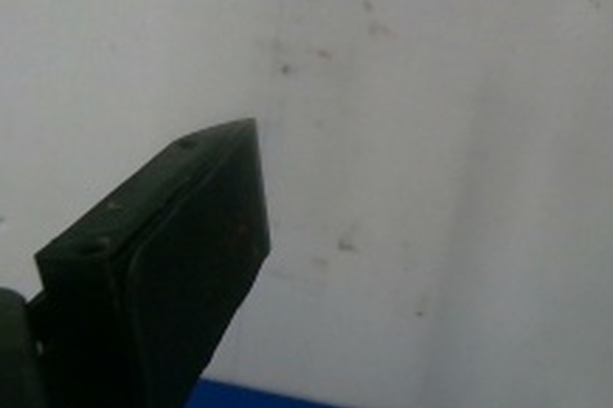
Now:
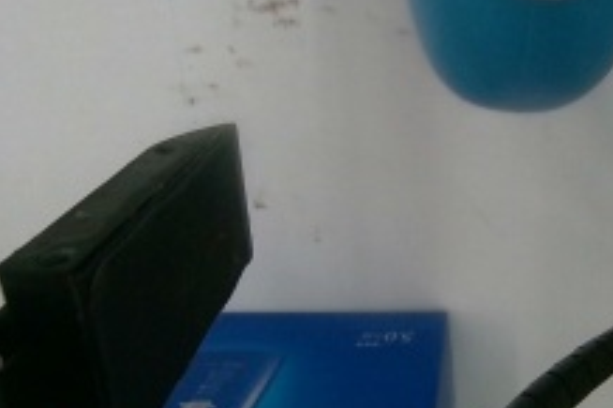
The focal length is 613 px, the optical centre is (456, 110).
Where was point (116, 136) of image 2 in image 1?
[158, 96]
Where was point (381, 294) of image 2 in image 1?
out of view
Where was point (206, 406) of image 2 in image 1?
out of view
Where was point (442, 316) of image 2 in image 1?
out of view
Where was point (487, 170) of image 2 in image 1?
out of view
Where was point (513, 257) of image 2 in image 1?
out of view
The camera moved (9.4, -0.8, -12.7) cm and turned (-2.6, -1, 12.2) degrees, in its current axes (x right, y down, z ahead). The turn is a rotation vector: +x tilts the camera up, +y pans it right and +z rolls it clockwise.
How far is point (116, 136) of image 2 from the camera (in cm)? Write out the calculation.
Match in image 1: (158, 96)
Lens distortion: small
Corrected for the turn = (158, 96) rotated by (2.6, 1, -12.2) degrees = (172, 130)
Parallax in x = 172 - 116 = 56 px
Pixels from centre = 172 - 456 = -284 px
Depth = (focal length * move right - pixels from centre * move ahead) / parallax = (613 * 9.4 - (-284) * (-12.7)) / 56 = (5762.2 - 3606.8) / 56 = 2155.4 / 56 = 38.5 cm
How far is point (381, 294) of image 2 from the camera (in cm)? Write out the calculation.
Match in image 1: out of view, so can't triangulate
Depth: about 39.7 cm
